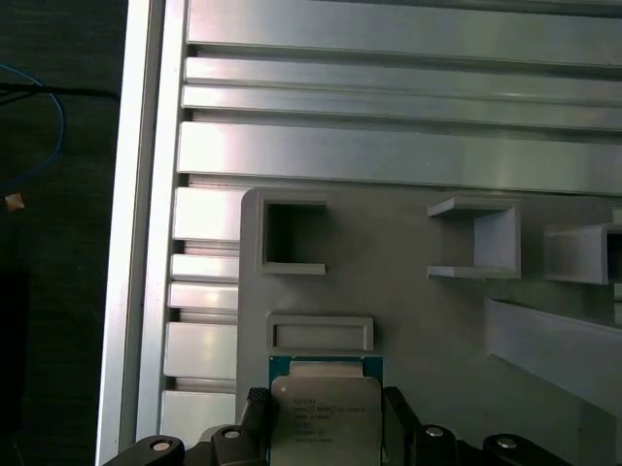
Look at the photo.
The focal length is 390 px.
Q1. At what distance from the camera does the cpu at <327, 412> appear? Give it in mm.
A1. about 137 millimeters

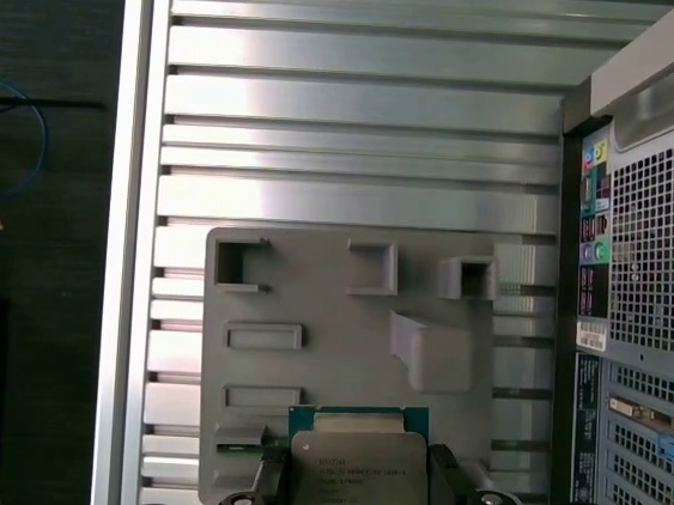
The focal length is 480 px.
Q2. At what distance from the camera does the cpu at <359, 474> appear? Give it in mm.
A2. about 140 millimeters

